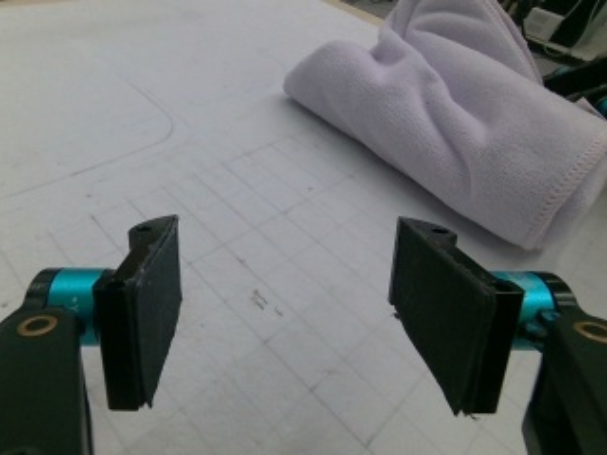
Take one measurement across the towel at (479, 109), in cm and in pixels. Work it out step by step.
Real size ≈ 15.1 cm
Edge pixels: (380, 41), (599, 191)
Size in the image = √((599 - 380)² + (191 - 41)²) = 265 px
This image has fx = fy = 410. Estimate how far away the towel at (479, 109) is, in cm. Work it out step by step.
Distance = focal length · real size / size in the image = 410 · 15.1 / 265 = 23.4 cm
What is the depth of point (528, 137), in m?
0.205
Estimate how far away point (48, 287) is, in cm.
7.6
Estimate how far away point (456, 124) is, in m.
0.220
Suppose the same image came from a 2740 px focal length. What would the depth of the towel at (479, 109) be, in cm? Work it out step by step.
Distance = focal length · real size / size in the image = 2740 · 15.1 / 265 = 156.1 cm
